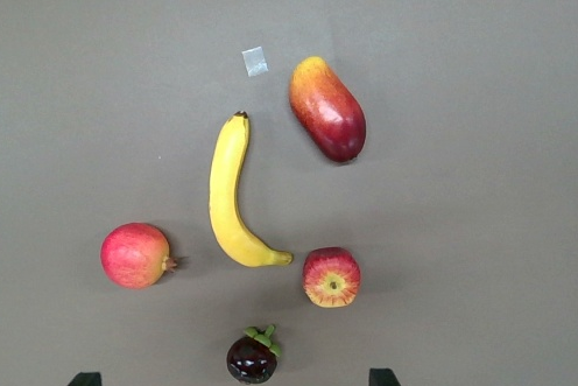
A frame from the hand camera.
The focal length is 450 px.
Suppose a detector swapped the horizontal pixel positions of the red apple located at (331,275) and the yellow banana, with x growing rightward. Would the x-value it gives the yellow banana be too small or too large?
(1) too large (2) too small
1
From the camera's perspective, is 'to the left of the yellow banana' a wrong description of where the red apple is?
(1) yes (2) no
1
